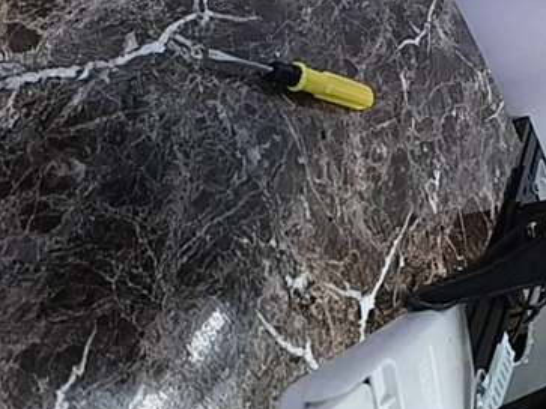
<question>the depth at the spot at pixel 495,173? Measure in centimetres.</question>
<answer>55 cm</answer>
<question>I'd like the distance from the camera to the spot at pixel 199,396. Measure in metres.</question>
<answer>0.25 m</answer>
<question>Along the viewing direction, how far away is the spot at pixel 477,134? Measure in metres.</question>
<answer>0.54 m</answer>
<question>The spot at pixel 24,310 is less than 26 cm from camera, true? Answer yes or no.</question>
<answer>Yes</answer>
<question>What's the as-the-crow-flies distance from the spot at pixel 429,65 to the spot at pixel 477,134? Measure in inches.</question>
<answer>4 in</answer>
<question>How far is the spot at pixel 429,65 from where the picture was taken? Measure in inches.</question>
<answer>19 in</answer>
